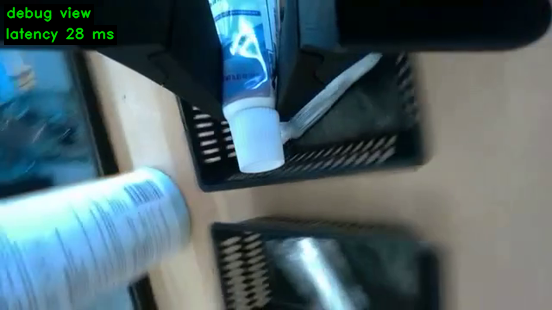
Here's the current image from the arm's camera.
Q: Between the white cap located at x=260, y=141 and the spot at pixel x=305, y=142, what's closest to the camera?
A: The white cap located at x=260, y=141
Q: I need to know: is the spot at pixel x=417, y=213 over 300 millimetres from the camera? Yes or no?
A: No
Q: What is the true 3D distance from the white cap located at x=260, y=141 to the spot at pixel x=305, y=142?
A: Approximately 134 millimetres
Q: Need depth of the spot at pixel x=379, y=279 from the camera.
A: Approximately 208 millimetres
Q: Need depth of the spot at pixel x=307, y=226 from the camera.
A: Approximately 199 millimetres
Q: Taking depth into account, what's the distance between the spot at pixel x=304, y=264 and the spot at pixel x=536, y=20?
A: Approximately 213 millimetres
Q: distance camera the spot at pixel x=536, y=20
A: Approximately 33 millimetres
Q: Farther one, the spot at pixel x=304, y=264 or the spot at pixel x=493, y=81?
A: The spot at pixel x=304, y=264
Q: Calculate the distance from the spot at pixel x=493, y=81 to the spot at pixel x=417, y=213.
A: Approximately 92 millimetres
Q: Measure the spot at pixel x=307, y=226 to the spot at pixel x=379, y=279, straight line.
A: Approximately 71 millimetres
